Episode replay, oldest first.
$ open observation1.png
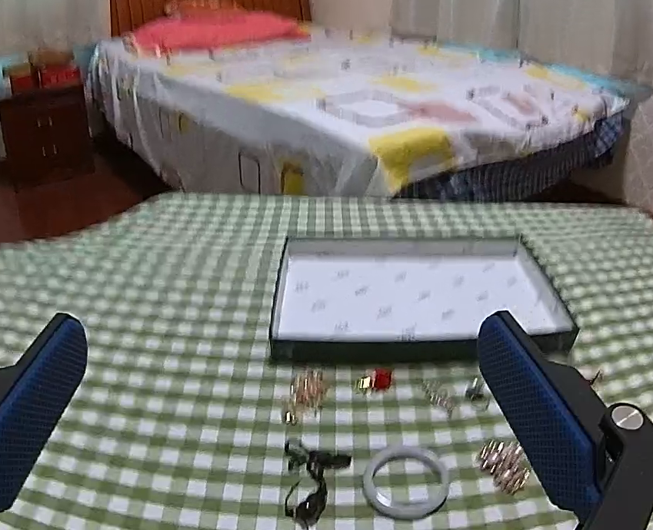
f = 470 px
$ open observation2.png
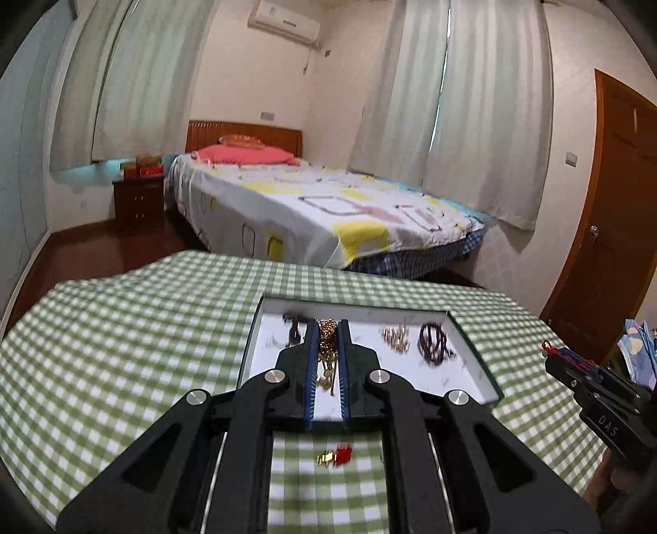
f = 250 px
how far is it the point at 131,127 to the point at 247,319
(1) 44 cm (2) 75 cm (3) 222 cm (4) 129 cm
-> 3
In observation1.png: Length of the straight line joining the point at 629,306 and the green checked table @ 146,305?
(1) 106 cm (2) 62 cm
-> 2
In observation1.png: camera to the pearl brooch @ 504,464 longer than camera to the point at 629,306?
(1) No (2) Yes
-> 1
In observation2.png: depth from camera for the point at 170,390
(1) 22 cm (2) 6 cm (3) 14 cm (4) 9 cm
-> 1
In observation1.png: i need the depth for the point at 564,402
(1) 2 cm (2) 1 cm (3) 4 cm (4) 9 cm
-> 4
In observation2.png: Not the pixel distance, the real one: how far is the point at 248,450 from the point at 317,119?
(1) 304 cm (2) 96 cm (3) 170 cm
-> 1
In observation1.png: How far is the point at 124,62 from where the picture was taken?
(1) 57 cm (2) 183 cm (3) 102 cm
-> 2
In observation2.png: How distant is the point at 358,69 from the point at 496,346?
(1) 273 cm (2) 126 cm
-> 1
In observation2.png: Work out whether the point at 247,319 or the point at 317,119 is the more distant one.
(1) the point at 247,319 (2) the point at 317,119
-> 2
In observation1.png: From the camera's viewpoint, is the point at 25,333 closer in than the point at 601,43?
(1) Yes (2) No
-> 1
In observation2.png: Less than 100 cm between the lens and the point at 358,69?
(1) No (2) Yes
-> 1
